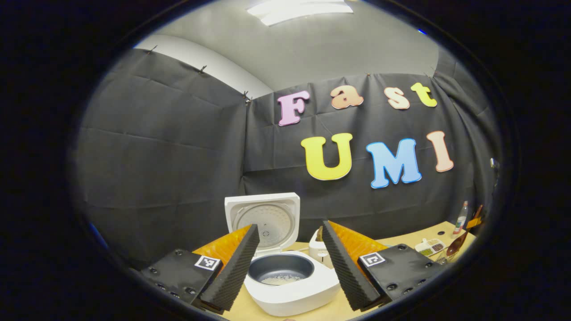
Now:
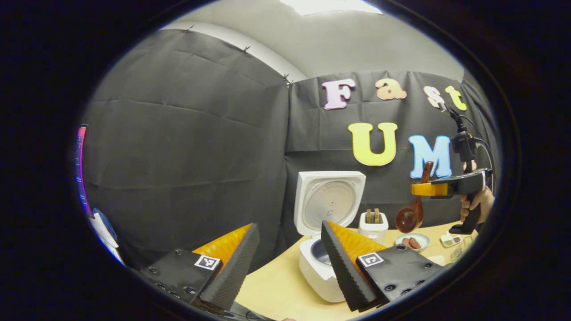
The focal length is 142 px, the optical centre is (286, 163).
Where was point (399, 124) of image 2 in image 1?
[354, 133]
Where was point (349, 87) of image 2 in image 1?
[303, 100]
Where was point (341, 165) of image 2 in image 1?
[295, 182]
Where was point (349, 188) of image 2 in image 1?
[282, 211]
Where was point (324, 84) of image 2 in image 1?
[279, 100]
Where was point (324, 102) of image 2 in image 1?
[278, 119]
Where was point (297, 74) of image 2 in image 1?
[259, 89]
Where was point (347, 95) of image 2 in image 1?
[301, 109]
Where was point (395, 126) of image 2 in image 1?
[350, 136]
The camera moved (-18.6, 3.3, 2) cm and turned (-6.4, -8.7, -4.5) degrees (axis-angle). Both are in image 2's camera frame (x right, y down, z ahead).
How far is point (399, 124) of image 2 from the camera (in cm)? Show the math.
In image 1: (354, 133)
Lens distortion: too large to triangulate
Estimated depth ≈ 74.1 cm
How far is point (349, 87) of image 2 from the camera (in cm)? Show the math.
In image 1: (303, 100)
Lens distortion: too large to triangulate
Estimated depth ≈ 100.1 cm
